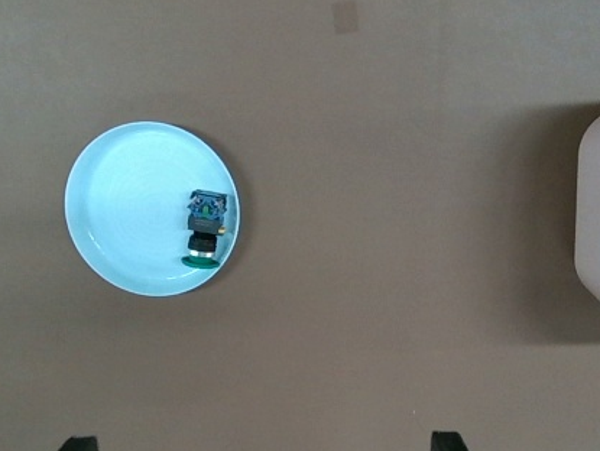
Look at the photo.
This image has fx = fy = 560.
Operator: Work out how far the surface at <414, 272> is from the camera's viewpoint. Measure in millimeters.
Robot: 600 mm
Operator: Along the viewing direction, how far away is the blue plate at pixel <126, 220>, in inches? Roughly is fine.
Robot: 24 in
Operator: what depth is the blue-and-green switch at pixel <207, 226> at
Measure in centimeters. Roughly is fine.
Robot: 57 cm
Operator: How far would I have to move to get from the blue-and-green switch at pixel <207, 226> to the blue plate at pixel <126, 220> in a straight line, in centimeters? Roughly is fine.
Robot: 10 cm
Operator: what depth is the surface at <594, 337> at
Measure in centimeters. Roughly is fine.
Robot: 60 cm
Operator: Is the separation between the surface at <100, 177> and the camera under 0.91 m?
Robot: Yes
